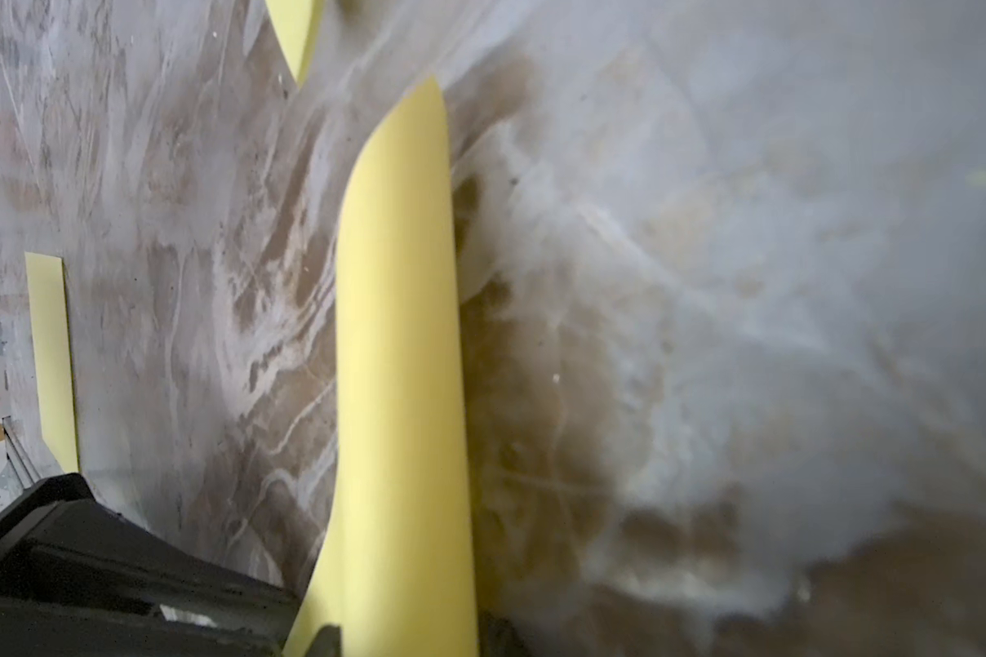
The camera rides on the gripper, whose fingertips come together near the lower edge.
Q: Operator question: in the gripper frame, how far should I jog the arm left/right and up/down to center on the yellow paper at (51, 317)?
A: Left 10 in, down 3 in.
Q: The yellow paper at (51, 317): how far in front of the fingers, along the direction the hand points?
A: ~11 in.
